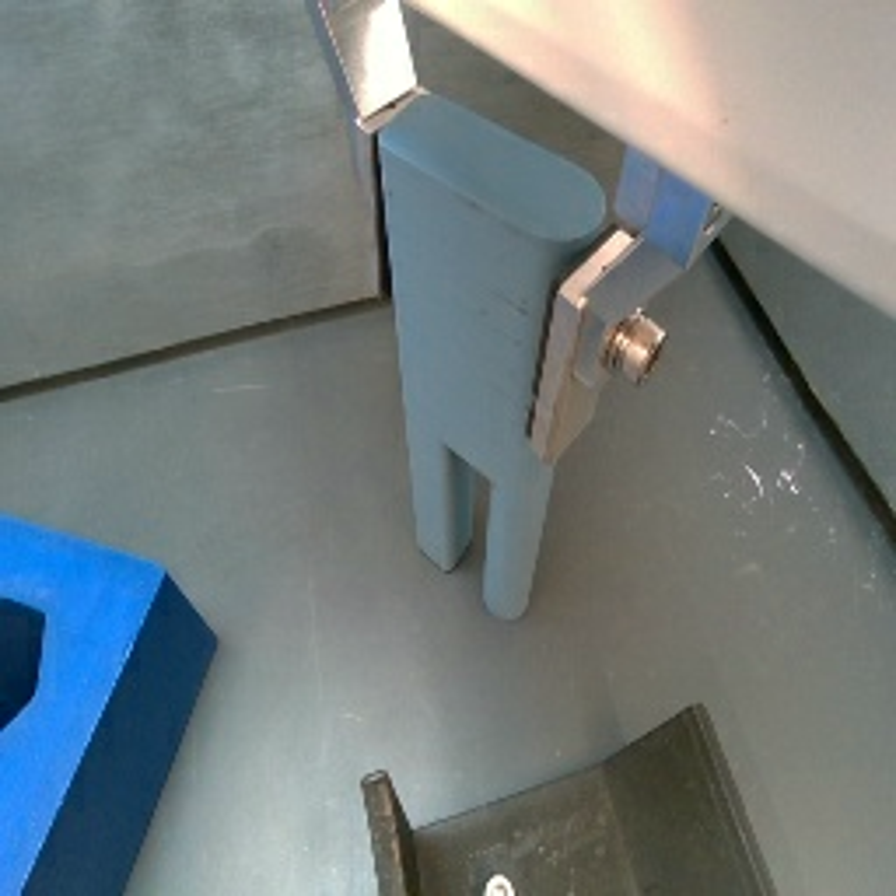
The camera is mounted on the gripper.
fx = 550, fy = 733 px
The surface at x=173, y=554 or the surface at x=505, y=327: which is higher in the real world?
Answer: the surface at x=505, y=327
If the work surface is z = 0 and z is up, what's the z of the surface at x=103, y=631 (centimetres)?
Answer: about 5.0 cm
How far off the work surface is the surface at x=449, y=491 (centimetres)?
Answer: about 4.6 cm
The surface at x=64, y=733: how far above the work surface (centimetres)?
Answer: about 5.0 cm
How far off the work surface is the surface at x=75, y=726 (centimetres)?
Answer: about 5.0 cm
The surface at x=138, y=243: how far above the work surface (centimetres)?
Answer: about 4.1 cm
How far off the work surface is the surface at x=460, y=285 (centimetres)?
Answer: about 13.0 cm
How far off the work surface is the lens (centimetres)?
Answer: about 21.9 cm
